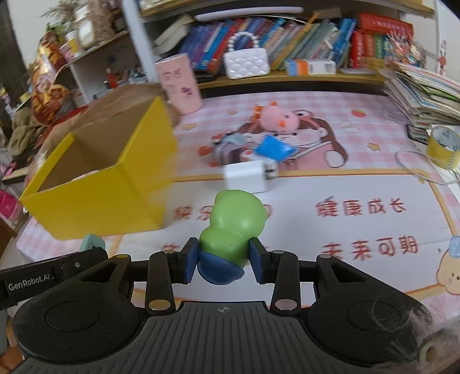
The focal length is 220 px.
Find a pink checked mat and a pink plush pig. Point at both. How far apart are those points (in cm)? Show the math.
Pink checked mat: pixel (359, 121), depth ≈ 38.5 cm
Pink plush pig: pixel (277, 118), depth ≈ 37.5 cm
Gap across the image ≈ 20.1 cm
Depth gap = 38.5 - 37.5 = 1.0 cm
Straight-line distance = √(gap across the image² + depth gap²) = √(20.1² + 1.0²) = 20.1 cm
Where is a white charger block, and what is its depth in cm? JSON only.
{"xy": [249, 175], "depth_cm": 27.9}
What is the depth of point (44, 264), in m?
0.096
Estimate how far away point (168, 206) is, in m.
0.325
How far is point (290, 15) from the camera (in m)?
0.458
